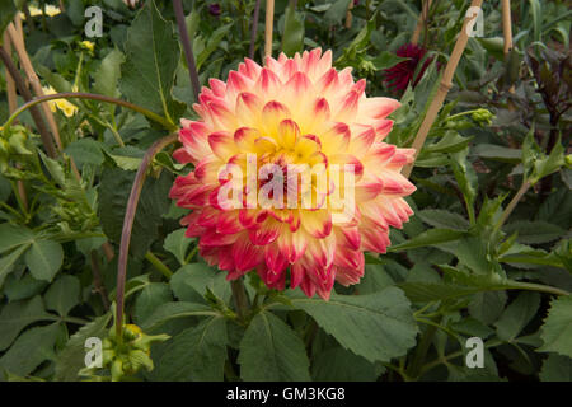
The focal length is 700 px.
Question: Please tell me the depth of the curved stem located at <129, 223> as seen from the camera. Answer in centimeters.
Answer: 43.4

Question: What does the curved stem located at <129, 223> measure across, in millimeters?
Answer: 5

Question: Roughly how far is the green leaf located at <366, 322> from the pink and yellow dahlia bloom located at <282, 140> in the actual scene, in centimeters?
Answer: 18.1

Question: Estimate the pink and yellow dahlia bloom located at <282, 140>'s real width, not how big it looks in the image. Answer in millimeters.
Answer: 155

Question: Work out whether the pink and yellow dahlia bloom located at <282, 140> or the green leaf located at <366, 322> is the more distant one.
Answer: green leaf

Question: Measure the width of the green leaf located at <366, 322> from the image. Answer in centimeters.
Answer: 4.9

